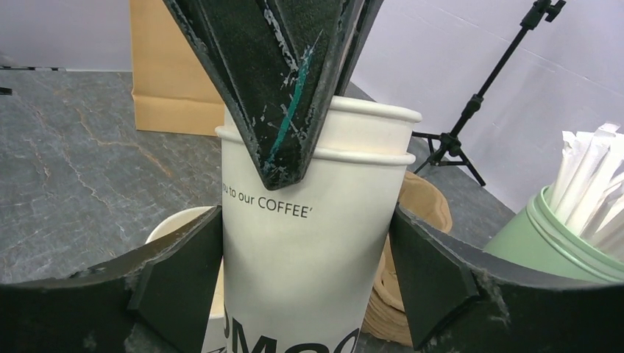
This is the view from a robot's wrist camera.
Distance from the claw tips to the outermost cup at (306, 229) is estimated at 39 mm.
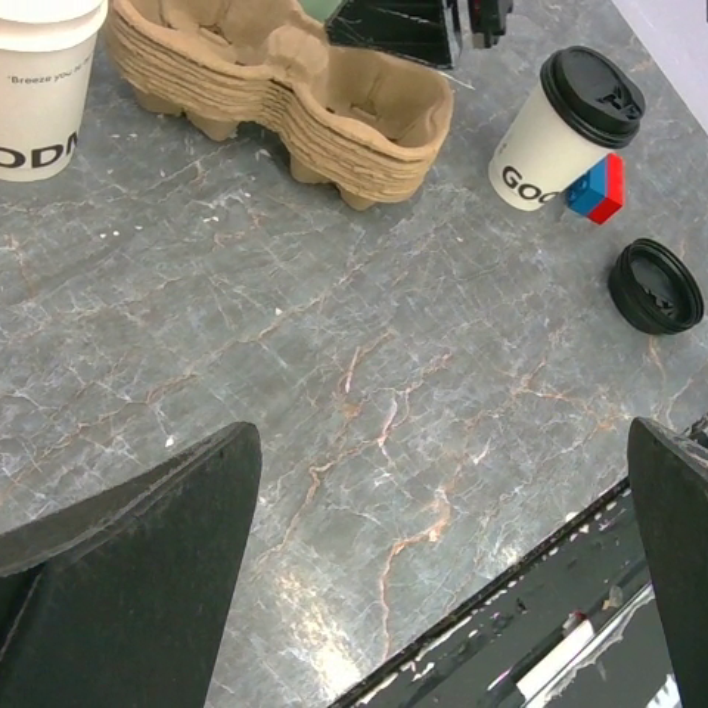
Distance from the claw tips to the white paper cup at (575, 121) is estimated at 381 mm.
